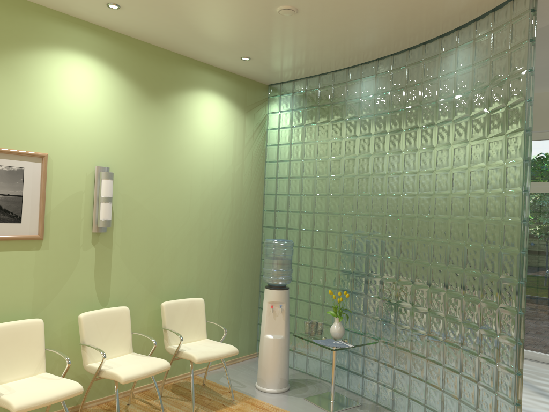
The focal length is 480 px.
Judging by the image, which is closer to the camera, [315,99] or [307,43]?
[307,43]

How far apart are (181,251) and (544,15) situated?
12.4 ft

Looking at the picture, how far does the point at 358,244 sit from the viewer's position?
4.83 metres

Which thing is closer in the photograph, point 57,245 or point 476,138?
point 476,138

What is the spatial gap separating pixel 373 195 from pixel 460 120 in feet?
3.88

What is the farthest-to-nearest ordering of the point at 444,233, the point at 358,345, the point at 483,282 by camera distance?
the point at 358,345
the point at 444,233
the point at 483,282

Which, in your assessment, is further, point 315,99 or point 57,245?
point 315,99

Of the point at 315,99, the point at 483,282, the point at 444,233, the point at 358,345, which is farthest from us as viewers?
the point at 315,99

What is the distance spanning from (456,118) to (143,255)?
10.1ft

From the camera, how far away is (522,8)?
3.21 meters

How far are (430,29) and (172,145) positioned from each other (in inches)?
103

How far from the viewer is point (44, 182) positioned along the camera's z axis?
3.82m

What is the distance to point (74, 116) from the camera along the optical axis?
13.2 ft

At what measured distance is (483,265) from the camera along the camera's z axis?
3482mm

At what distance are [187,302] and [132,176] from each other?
1357 millimetres

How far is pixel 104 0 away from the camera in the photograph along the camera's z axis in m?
3.65

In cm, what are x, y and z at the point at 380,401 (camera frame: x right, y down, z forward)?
(101, 185, 451)

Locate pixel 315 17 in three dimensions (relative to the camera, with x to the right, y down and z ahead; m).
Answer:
(0.33, -1.50, 3.78)

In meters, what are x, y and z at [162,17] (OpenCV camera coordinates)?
(-0.93, -1.55, 3.93)

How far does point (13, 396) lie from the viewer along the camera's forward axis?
3.12 m

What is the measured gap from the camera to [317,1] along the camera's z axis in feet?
11.5

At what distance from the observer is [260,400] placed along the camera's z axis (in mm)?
4507

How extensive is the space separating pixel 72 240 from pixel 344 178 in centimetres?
270
